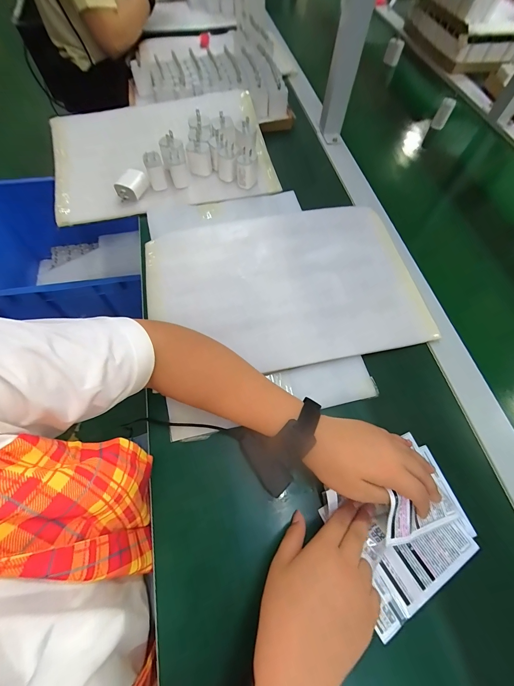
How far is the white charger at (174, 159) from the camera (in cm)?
52.3
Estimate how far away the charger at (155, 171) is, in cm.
51.2
